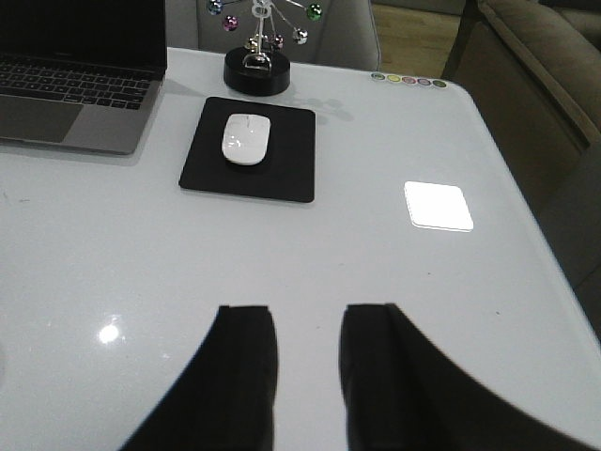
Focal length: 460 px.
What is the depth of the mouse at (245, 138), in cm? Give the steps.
True size ≈ 5.6 cm
Opposite edges: (224, 135), (266, 142)
Apparent size = √((266 − 224)² + (142 − 135)²) = 43 px
Depth = focal length × true size ÷ apparent size = 460 × 5.6 ÷ 43 = 59.9 cm
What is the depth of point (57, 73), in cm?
66.7
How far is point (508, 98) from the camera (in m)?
1.313
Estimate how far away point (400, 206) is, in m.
0.578
